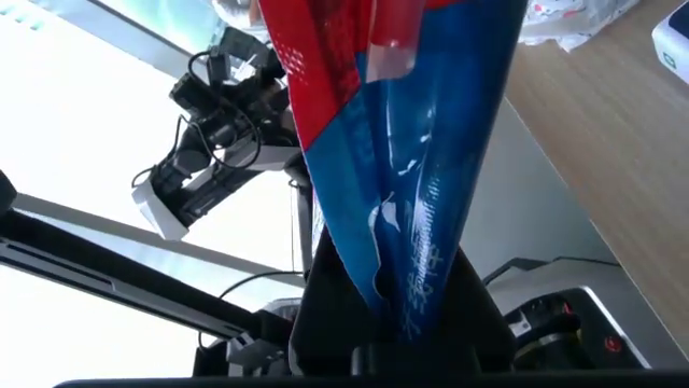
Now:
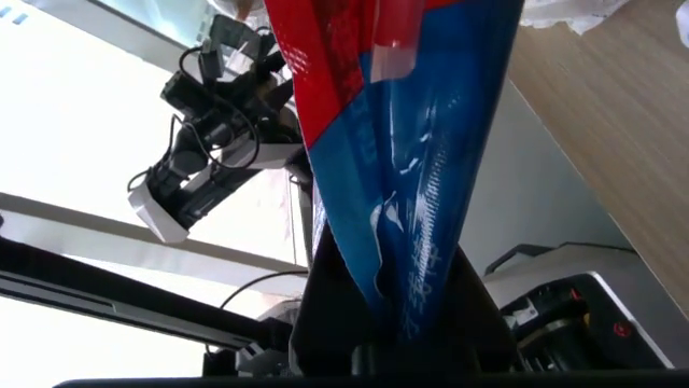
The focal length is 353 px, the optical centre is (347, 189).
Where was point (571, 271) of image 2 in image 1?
[563, 285]
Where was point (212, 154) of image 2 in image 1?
[215, 154]
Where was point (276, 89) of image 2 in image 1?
[278, 93]
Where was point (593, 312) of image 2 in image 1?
[585, 326]
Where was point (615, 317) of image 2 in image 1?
[606, 331]
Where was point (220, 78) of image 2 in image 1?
[226, 80]
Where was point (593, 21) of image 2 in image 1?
[579, 39]
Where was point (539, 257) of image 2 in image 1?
[533, 271]
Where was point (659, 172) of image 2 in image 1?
[636, 180]
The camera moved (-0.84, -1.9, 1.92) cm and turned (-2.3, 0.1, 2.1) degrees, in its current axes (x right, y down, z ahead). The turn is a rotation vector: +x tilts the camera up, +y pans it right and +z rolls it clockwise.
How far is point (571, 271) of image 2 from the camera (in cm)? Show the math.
In image 1: (563, 285)
Lens distortion: small
Without the rotation = (563, 285) rotated by (2.3, -0.1, -2.1) degrees = (563, 262)
Parallax in y = 262 − 271 = -9 px, too small to triangulate
Depth by eye ≈ 94.8 cm
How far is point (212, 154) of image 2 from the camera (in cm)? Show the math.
In image 1: (215, 154)
Lens distortion: small
Without the rotation = (215, 154) rotated by (2.3, -0.1, -2.1) degrees = (212, 145)
Parallax in y = 145 − 154 = -9 px, too small to triangulate
Depth by eye ≈ 65.6 cm
